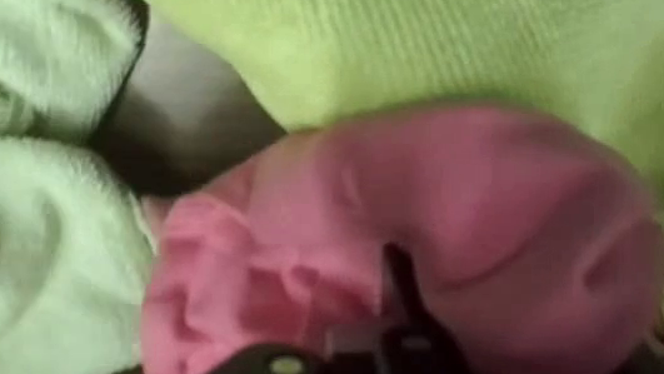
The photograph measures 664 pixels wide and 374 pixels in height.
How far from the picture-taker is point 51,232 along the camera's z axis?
31.0cm

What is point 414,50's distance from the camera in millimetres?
172

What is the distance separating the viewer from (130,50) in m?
0.30

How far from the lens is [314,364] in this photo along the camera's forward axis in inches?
4.73

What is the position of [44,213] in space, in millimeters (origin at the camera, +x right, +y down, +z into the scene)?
(-98, 9, 307)

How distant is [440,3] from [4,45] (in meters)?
0.17

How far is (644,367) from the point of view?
124 millimetres

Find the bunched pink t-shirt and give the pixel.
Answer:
(467,187)

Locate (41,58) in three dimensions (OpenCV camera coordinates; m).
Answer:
(-0.095, -0.042, 0.295)

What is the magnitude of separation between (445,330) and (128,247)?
0.20 metres

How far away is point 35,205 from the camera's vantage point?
1.003ft

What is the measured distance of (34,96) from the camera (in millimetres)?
303

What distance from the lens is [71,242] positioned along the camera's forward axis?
31.4 cm

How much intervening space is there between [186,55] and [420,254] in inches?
7.32

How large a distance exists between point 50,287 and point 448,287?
21.0cm
